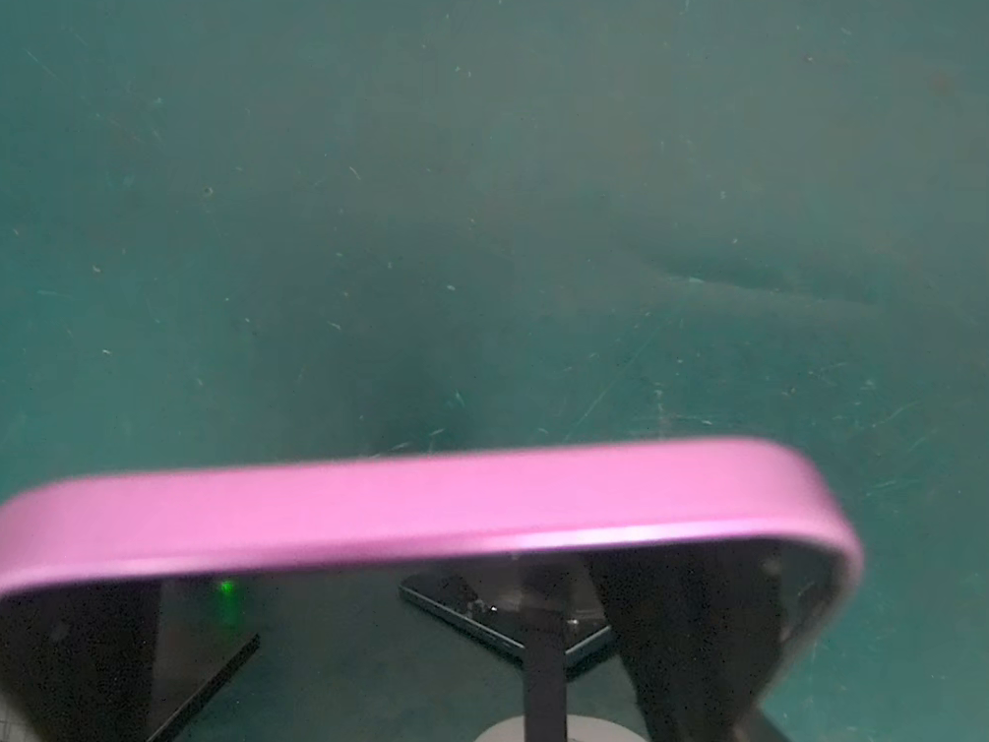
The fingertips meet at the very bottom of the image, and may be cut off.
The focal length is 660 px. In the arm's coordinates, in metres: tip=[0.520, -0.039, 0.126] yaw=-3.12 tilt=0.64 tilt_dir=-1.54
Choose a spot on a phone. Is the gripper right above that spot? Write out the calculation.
Phone: at (395, 512)
Spot straight below the gripper: (403, 557)
Offset right in the image ≈ 0.000 m
Offset up in the image ≈ 0.028 m
Image right, in the arm's axes = (cos(yaw), sin(yaw)) = (cos(-3.12), sin(-3.12)) = (-1.000, -0.022)
Image up, in the arm's axes = (-sin(yaw), cos(yaw)) = (0.022, -1.000)
Move = offset right * image right + offset up * image up = 0.000 * (-1.000, -0.022) + 0.028 * (0.022, -1.000) = (0.001, -0.028) m
New position = tip + move = (0.520, -0.039) + (0.001, -0.028) = (0.521, -0.067) m
Length of the move = sqrt(0.001^2 + (-0.028)^2) = 0.028 m
Lined up (within 0.02 m)? 0.028 >= 0.02, so no
